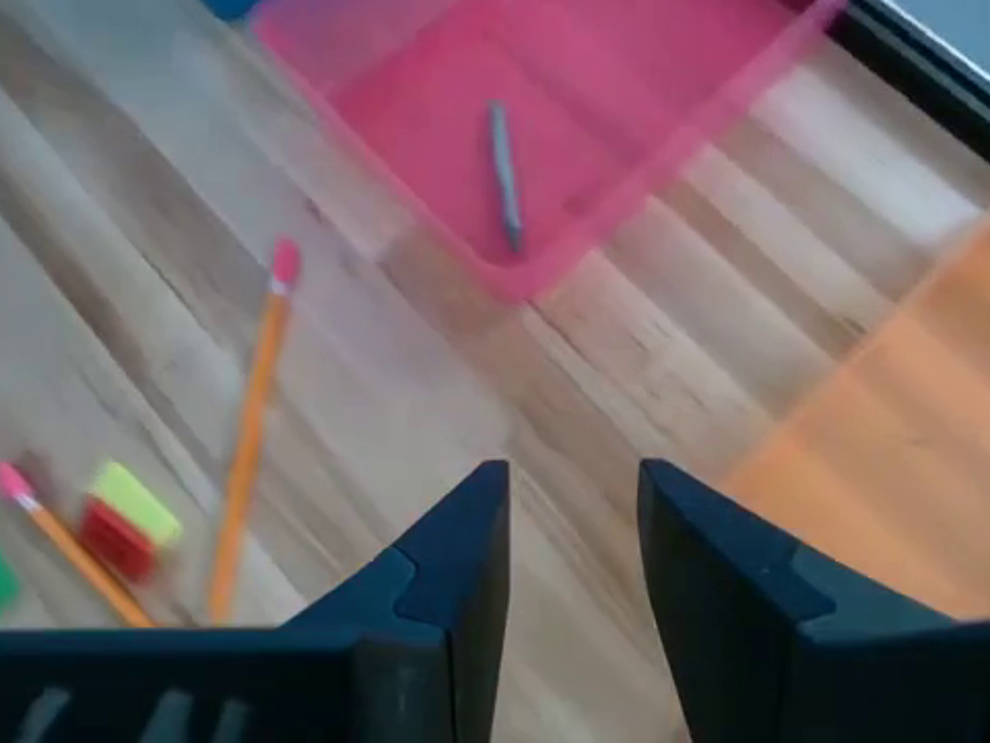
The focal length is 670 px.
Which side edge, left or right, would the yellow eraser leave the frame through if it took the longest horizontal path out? right
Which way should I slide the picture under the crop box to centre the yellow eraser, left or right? right
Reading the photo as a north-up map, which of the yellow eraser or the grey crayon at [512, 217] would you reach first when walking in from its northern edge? the grey crayon
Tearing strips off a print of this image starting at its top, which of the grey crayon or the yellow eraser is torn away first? the grey crayon
